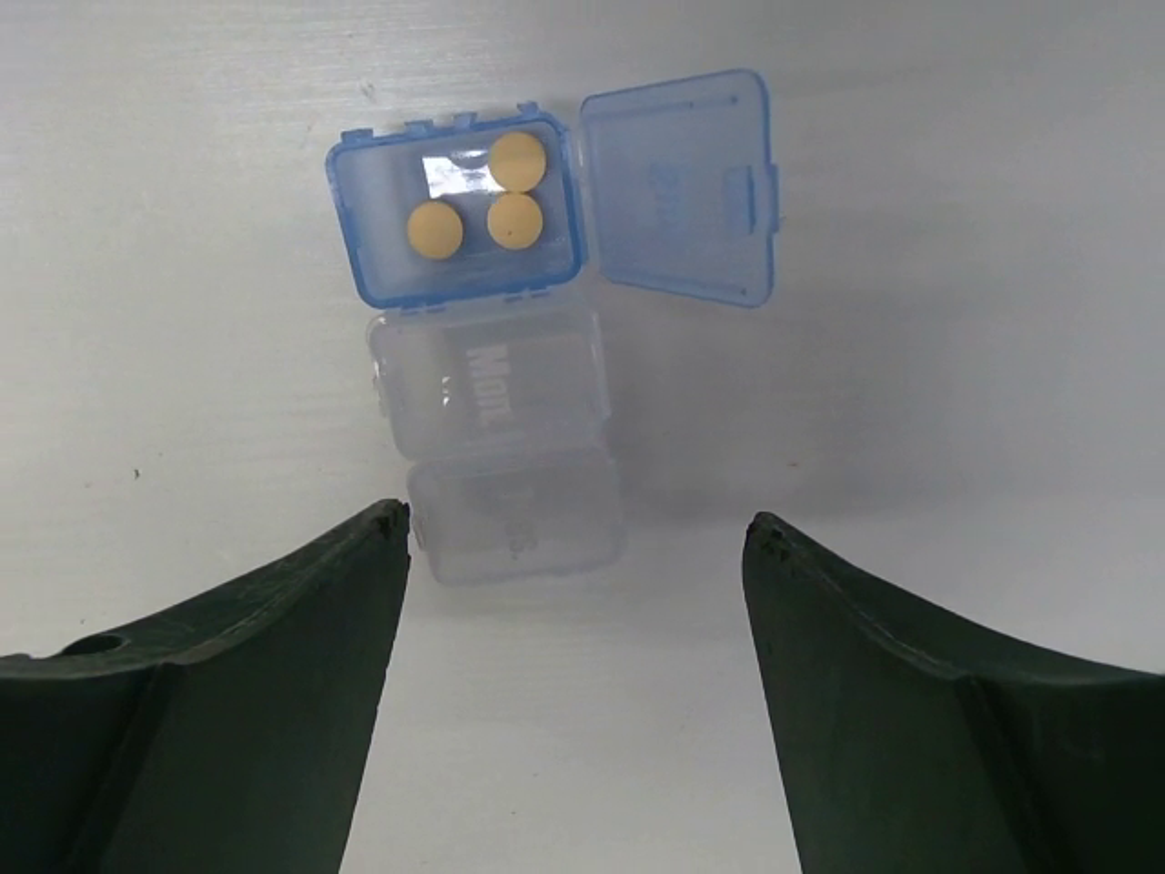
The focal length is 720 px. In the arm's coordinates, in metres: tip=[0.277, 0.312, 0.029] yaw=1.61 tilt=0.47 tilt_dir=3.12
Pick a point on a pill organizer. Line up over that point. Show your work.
Pill organizer: at (483, 341)
Spot straight below the gripper: (571, 494)
Gap right in the image ≈ -0.018 m
Gap up in the image ≈ 0.036 m
Image right, in the arm's axes = (cos(yaw), sin(yaw)) = (cos(1.61), sin(1.61)) = (-0.039, 0.999)
Image up, in the arm's axes = (-sin(yaw), cos(yaw)) = (-0.999, -0.039)
Move = gap right × image right + gap up × image up = -0.018 × (-0.039, 0.999) + 0.036 × (-0.999, -0.039) = (-0.035, -0.019) m
Target = tip + move = (0.277, 0.312) + (-0.035, -0.019) = (0.242, 0.293) m
Distance to move = √((-0.035)² + (-0.019)²) = 0.040 m
Lined up already (within 0.02 m)? 0.040 ≥ 0.02, so no
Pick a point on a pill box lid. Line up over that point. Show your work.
Pill box lid: at (678, 153)
Spot straight below the gripper: (571, 494)
Gap right in the image ≈ 0.020 m
Gap up in the image ≈ 0.071 m
Image right, in the arm's axes = (cos(yaw), sin(yaw)) = (cos(1.61), sin(1.61)) = (-0.039, 0.999)
Image up, in the arm's axes = (-sin(yaw), cos(yaw)) = (-0.999, -0.039)
Move = gap right × image right + gap up × image up = 0.020 × (-0.039, 0.999) + 0.071 × (-0.999, -0.039) = (-0.072, 0.017) m
Target = tip + move = (0.277, 0.312) + (-0.072, 0.017) = (0.205, 0.329) m
Distance to move = √((-0.072)² + 0.017²) = 0.074 m
Lined up already (within 0.02 m)? 0.074 ≥ 0.02, so no
